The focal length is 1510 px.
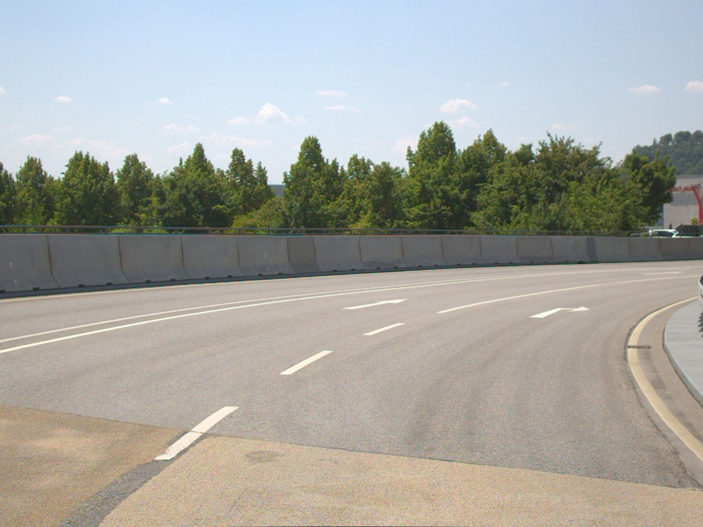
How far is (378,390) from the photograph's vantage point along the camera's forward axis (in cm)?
1490

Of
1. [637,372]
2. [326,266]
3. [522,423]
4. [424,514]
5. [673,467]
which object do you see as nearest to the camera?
[424,514]

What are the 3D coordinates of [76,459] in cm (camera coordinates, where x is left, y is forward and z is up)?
(185, 1013, -131)

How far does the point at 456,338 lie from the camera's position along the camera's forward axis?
2209cm

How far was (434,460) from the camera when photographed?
34.2ft

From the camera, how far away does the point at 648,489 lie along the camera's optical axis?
9.53m

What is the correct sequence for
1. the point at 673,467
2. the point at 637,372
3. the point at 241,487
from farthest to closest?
the point at 637,372 > the point at 673,467 > the point at 241,487

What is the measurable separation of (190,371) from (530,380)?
367cm

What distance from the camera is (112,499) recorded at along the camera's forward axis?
8597 millimetres

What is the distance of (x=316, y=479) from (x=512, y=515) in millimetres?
1605

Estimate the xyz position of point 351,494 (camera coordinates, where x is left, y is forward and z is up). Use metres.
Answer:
(0.00, 8.98, -1.37)

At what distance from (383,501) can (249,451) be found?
6.98ft

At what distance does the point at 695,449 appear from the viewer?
11.2 meters

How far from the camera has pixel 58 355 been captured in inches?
688

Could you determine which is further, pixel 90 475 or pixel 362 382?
pixel 362 382

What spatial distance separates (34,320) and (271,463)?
13.3 meters

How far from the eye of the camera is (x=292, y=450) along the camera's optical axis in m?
10.8

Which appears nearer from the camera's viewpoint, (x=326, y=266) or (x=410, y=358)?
(x=410, y=358)

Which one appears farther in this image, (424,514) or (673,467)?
(673,467)

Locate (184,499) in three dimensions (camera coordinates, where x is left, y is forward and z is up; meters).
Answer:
(0.96, 8.69, -1.36)

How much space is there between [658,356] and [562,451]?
29.3 feet

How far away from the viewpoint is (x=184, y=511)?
831cm

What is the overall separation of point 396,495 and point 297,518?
3.47 ft
